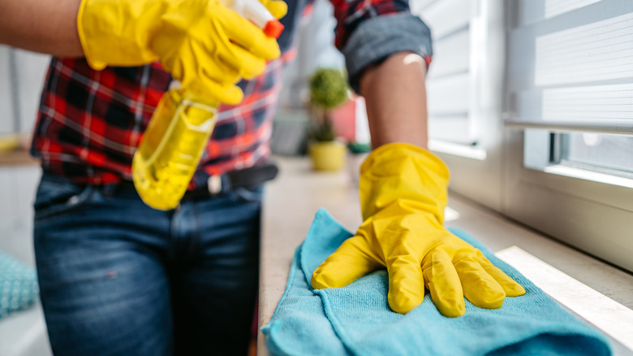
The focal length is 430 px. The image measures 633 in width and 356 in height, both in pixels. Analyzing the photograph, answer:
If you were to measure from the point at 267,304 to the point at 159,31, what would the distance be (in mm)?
426

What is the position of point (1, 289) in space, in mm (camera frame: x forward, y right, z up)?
(1384, -1016, -360)

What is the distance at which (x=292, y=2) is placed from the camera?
93 cm

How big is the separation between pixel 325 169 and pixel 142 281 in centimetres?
113

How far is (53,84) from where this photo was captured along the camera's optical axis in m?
0.89

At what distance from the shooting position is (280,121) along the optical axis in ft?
8.68

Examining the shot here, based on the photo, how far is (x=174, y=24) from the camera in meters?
0.60

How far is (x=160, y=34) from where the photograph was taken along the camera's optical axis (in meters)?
0.64

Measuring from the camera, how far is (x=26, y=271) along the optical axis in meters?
1.49

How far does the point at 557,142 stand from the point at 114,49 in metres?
0.79

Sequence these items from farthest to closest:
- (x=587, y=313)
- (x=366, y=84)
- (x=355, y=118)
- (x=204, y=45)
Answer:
(x=355, y=118)
(x=366, y=84)
(x=204, y=45)
(x=587, y=313)

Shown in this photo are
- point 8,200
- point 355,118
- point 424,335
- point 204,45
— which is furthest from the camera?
point 8,200

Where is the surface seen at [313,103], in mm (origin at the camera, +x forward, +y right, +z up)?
(2076, -14, 359)

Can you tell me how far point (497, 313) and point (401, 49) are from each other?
0.47 m

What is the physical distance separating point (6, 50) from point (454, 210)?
4.20 meters

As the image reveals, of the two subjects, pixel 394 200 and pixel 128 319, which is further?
pixel 128 319

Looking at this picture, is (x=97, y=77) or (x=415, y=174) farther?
(x=97, y=77)

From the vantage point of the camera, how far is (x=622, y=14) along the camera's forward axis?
0.57 metres

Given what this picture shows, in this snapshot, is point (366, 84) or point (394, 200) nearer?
point (394, 200)

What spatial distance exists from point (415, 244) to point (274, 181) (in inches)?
45.3

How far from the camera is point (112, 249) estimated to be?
0.87m

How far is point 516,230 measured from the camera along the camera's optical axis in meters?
0.81

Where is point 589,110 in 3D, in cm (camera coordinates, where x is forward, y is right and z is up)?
(64, 41, 10)
